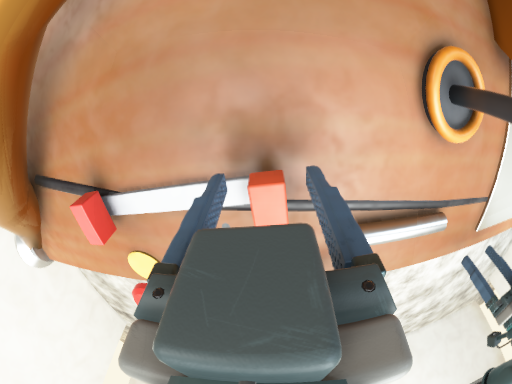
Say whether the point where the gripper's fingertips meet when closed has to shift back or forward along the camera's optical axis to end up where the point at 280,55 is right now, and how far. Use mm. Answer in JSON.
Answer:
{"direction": "back", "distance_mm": 19}

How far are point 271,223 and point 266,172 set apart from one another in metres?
0.044

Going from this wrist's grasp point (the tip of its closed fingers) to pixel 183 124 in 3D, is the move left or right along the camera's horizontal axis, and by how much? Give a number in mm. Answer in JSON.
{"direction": "left", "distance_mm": 78}

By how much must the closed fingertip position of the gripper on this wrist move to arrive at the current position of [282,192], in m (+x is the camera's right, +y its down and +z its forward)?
(0.013, 0.011, -0.007)

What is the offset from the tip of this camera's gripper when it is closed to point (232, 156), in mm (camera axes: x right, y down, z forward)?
(-31, -23, 29)

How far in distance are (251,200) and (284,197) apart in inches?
1.04

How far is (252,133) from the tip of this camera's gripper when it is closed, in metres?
0.048

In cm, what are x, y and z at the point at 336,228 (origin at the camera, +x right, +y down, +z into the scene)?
(3.9, 1.7, 9.3)

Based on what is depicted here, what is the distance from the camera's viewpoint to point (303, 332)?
2.6 cm

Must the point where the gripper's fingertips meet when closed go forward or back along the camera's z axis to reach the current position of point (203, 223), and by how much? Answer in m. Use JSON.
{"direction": "back", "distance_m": 0.059}

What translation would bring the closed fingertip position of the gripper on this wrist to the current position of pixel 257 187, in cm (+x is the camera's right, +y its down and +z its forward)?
(-0.7, 0.7, -0.8)

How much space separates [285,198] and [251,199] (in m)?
0.027

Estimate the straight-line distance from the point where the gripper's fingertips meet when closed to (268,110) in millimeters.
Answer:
62

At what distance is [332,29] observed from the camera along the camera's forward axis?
0.133 meters

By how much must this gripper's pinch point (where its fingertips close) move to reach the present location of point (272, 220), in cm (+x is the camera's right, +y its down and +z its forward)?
(0.6, 3.5, 0.6)

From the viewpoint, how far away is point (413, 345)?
2.271 metres

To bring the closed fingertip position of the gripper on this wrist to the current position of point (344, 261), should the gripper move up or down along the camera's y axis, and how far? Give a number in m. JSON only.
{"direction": "down", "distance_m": 0.039}

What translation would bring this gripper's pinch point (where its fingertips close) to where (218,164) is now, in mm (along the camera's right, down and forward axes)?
(-45, -16, 33)

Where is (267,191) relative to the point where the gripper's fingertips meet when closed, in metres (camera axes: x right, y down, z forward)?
(0.001, 0.010, -0.007)

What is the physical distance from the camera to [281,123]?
0.179 meters
